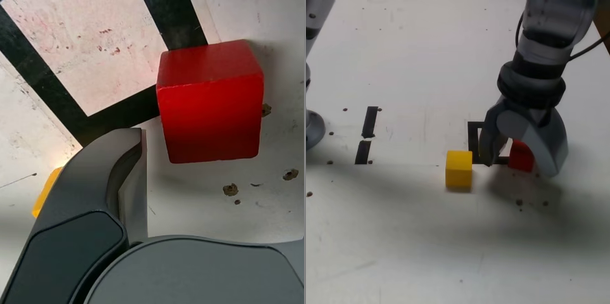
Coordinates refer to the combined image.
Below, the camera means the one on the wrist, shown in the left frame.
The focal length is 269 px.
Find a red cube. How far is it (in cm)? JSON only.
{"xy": [211, 99], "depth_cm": 10.3}
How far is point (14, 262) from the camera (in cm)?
31.5
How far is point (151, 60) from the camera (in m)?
0.135
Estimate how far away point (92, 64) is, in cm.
14.0
